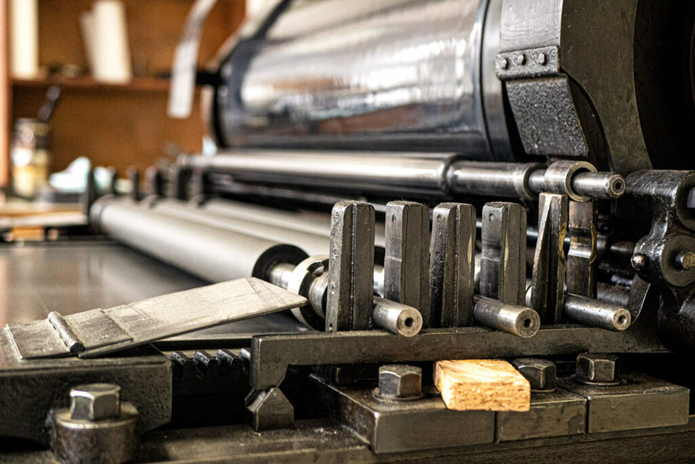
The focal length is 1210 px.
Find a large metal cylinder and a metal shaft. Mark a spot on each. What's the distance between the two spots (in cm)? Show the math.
Large metal cylinder: at (193, 242), depth ≈ 137.5 cm
Metal shaft: at (408, 174), depth ≈ 121.6 cm
Difference across the image ≈ 24.8 cm
Depth difference = 137.5 - 121.6 = 15.9 cm
Straight-line distance = sqrt(difference across the image^2 + depth difference^2) = sqrt(24.8^2 + 15.9^2) = 29.5 cm
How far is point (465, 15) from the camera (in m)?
1.21
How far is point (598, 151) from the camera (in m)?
1.06
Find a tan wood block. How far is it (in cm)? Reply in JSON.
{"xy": [482, 385], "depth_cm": 87.3}
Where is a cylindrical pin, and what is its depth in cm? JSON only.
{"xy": [596, 313], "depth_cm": 96.8}
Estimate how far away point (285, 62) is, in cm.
170.6
